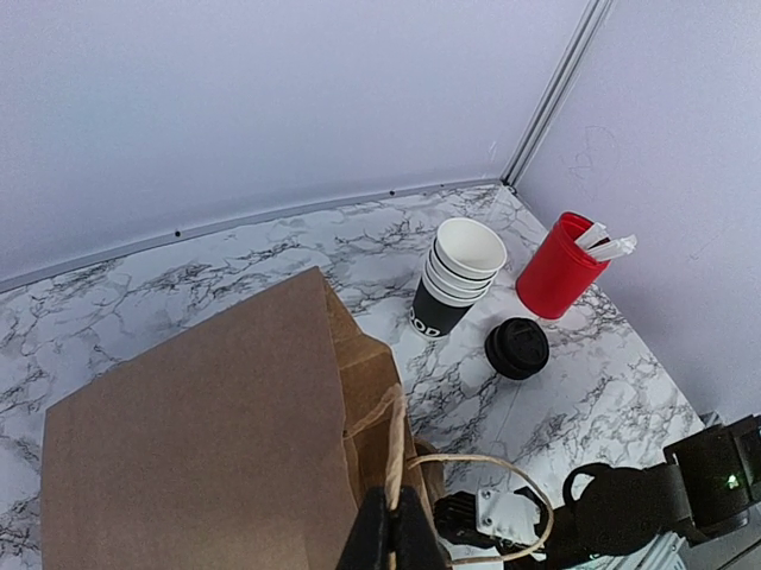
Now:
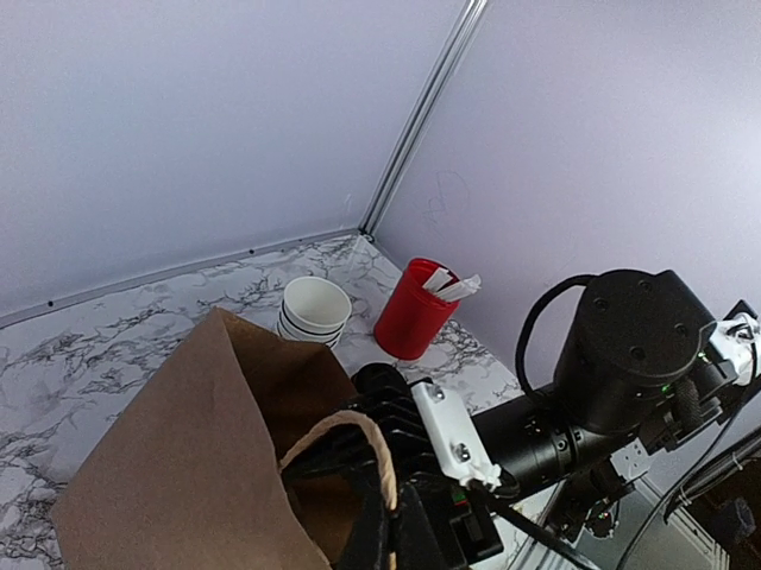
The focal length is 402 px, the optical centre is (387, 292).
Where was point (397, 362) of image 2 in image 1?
[538, 320]
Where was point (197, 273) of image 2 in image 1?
[336, 210]
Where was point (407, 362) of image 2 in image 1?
[547, 321]
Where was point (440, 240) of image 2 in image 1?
[586, 198]
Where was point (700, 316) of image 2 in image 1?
moved
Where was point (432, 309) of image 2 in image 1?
[582, 266]
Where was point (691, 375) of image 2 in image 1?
moved
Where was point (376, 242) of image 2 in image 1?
[518, 195]
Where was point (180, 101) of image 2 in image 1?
[324, 31]
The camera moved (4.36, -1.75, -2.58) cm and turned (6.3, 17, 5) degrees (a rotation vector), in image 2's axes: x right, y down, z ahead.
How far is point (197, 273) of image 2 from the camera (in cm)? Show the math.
In image 1: (336, 210)
Lens distortion: too large to triangulate
Depth ≈ 66.7 cm
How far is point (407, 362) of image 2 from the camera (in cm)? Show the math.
In image 1: (547, 321)
Lens distortion: too large to triangulate
Depth ≈ 71.2 cm
